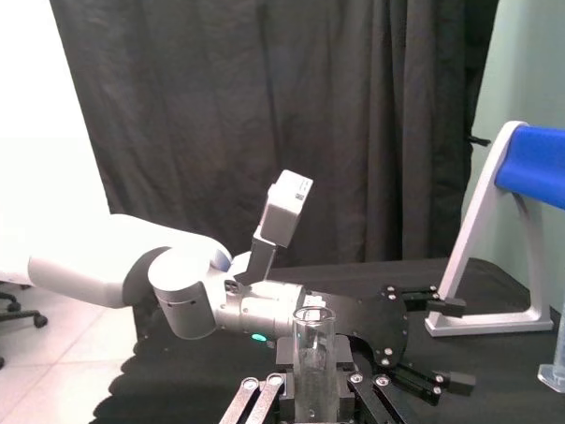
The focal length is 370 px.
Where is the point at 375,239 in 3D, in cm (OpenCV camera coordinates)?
(25.3, 7.4, 99.4)

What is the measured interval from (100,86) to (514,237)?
140.0 centimetres

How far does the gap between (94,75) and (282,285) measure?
118.8 centimetres

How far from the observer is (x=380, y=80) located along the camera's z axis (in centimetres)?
90.7

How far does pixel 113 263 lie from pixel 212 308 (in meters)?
0.120

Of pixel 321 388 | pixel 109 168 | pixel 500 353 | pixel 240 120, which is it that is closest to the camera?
pixel 321 388

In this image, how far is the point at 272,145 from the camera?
1152 millimetres

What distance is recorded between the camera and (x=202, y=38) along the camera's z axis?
1.109 m

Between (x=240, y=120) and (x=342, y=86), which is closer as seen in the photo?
(x=342, y=86)

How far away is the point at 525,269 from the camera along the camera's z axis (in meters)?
1.046

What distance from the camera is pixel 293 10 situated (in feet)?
3.391

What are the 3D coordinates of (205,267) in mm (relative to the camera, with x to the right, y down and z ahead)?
(-74, 53, 356)

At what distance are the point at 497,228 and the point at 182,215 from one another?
1.055 metres

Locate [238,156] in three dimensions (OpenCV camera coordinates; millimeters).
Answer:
(-142, -176, 1187)

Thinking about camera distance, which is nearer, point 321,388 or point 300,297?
point 321,388

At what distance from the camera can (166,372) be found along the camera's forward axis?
46.0 centimetres

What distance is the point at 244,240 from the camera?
125.9 centimetres

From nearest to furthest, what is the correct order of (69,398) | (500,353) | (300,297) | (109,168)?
(300,297)
(500,353)
(109,168)
(69,398)

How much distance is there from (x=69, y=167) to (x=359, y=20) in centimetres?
133.2

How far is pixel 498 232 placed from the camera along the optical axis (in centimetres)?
117.8

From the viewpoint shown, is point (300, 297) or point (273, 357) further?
point (273, 357)

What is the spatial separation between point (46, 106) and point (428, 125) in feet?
5.025

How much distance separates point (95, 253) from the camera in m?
0.385
